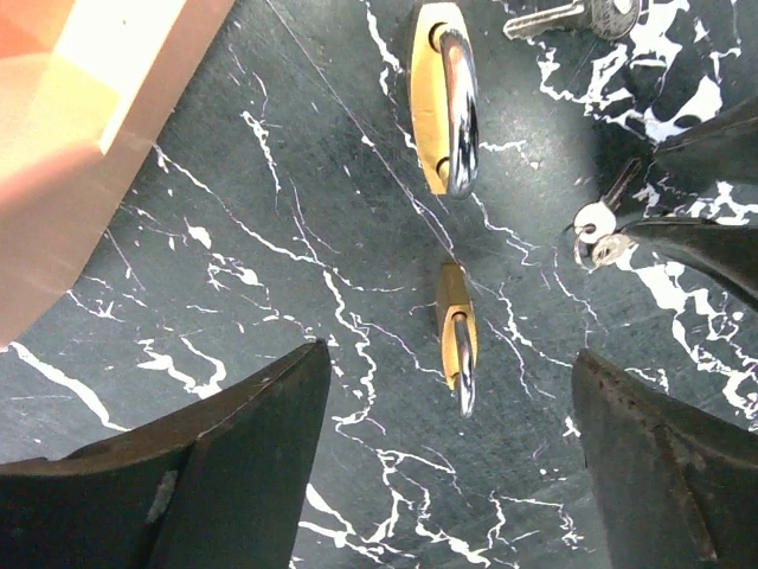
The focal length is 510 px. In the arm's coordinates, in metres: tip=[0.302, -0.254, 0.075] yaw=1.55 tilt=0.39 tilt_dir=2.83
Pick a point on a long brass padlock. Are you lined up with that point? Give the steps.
Long brass padlock: pixel (455, 311)
Going straight down, the gripper lands at: (435, 285)
Gap right in the image ≈ 0.006 m
Gap up in the image ≈ -0.002 m
Image right, in the arm's axes = (cos(yaw), sin(yaw)) = (cos(1.55), sin(1.55)) = (0.021, 1.000)
Image up, in the arm's axes = (-sin(yaw), cos(yaw)) = (-1.000, 0.021)
Move = gap right × image right + gap up × image up = 0.006 × (0.021, 1.000) + (-0.002) × (-1.000, 0.021) = (0.002, 0.006) m
New position = tip + move = (0.302, -0.254) + (0.002, 0.006) = (0.304, -0.248) m
Length of the move = √(0.002² + 0.006²) = 0.006 m
Lined up (within 0.02 m)? 0.006 < 0.02, so yes
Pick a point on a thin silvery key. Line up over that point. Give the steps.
Thin silvery key: pixel (605, 24)
Going straight down, the gripper lands at: (435, 285)
Gap right in the image ≈ 0.057 m
Gap up in the image ≈ 0.083 m
Image right, in the arm's axes = (cos(yaw), sin(yaw)) = (cos(1.55), sin(1.55)) = (0.021, 1.000)
Image up, in the arm's axes = (-sin(yaw), cos(yaw)) = (-1.000, 0.021)
Move = gap right × image right + gap up × image up = 0.057 × (0.021, 1.000) + 0.083 × (-1.000, 0.021) = (-0.082, 0.059) m
New position = tip + move = (0.302, -0.254) + (-0.082, 0.059) = (0.220, -0.195) m
Length of the move = √((-0.082)² + 0.059²) = 0.101 m
Lined up already (within 0.02 m)? 0.101 ≥ 0.02, so no
